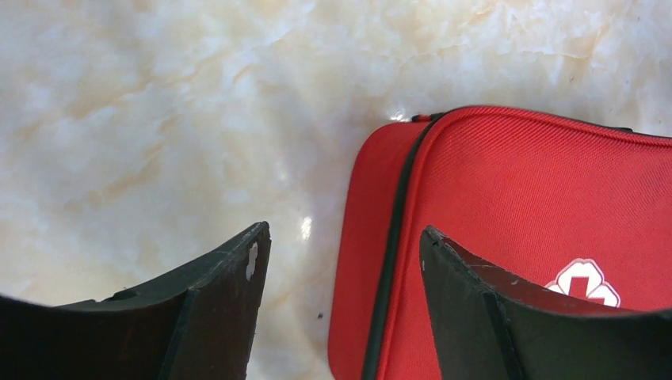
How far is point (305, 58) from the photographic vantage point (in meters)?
0.235

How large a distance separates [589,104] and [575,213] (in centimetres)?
16.8

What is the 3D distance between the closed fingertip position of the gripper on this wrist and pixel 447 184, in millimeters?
61

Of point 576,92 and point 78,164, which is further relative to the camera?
point 576,92

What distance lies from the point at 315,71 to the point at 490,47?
0.144 meters

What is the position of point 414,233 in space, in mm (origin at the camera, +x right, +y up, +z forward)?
(36, -21, 170)

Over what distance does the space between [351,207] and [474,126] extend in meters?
0.107

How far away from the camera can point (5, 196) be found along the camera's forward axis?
7.97 inches

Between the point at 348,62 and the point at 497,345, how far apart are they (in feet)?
0.699

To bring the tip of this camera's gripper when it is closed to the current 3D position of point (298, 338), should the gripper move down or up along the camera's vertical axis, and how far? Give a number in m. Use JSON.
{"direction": "down", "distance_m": 0.097}

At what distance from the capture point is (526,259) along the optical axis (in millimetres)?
194

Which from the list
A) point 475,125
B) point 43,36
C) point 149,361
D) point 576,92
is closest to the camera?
point 149,361

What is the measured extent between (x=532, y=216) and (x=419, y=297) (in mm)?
78

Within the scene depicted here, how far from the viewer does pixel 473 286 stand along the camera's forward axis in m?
0.086

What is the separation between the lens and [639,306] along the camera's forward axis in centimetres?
22.2

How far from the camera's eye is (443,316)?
11.2cm

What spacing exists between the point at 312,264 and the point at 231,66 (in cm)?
15.1

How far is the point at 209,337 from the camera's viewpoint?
0.277 ft

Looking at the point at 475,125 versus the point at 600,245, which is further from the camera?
the point at 600,245

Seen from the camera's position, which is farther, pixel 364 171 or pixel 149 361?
pixel 364 171

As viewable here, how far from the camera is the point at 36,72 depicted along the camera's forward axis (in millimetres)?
197

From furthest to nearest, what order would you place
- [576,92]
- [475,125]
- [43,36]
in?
[576,92]
[43,36]
[475,125]

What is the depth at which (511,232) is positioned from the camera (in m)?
0.187

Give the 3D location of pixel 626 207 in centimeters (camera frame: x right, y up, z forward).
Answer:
(17.2, -1.0, 20.4)

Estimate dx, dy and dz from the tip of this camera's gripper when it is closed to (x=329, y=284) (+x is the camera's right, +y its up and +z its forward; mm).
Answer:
(-10, -54, 118)

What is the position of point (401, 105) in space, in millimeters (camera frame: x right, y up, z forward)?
(45, 64, 259)

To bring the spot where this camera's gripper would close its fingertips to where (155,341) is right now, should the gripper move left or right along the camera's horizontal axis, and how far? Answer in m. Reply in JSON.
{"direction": "left", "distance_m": 0.033}
